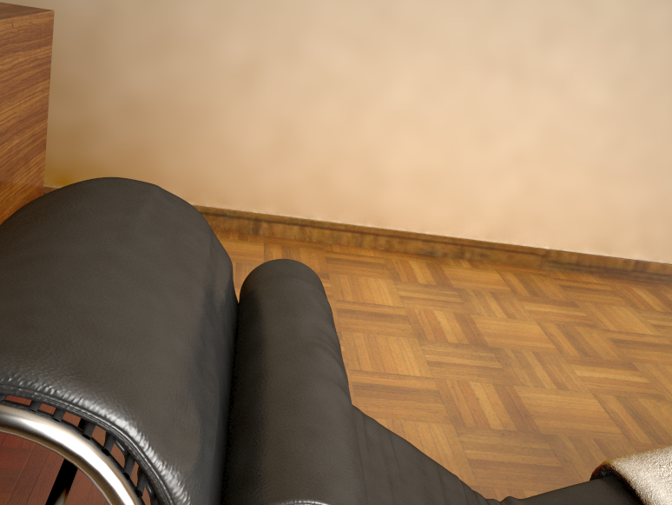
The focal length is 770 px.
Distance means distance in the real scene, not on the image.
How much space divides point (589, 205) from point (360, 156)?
108 cm

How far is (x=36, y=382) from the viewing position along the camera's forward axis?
58 cm

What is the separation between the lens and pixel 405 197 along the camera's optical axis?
11.1 ft

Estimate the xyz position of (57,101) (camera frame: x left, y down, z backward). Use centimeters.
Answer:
(114, -62, -311)

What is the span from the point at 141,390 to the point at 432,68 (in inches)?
110

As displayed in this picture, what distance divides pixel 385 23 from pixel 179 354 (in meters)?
2.64

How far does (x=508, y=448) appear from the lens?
209cm

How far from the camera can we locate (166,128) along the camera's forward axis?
10.5 feet

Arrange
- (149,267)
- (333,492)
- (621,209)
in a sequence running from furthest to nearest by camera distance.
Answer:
(621,209) → (149,267) → (333,492)

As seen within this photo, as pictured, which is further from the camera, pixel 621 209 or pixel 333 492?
pixel 621 209

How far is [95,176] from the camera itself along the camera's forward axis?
127 inches

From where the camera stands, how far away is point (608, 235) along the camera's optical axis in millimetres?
3549

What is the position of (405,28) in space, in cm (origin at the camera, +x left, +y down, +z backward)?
(-29, -93, -314)

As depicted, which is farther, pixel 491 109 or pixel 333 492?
pixel 491 109

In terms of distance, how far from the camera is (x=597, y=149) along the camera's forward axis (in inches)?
134

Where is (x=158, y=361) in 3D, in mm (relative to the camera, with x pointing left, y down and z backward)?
(155, 94, -679)

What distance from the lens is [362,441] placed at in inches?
45.1

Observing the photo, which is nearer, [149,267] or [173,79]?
[149,267]

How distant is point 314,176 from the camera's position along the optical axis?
332 centimetres

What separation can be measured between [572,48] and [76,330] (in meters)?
3.01

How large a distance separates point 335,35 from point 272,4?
29cm

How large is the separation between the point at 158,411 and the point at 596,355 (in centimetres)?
239

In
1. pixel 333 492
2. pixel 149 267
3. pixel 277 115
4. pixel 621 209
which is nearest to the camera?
pixel 333 492
